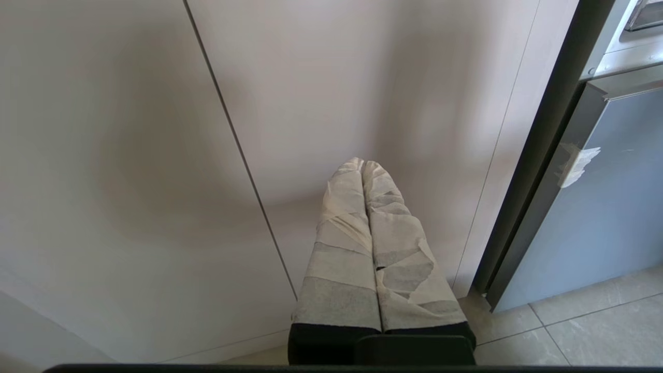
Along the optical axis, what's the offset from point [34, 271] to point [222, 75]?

Approximately -6.1 inches.

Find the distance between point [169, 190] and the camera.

The camera is 21.0 inches from point [169, 190].

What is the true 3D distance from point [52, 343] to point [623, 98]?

46.9 inches or so.

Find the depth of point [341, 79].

The camera is 18.6 inches from point [341, 79].

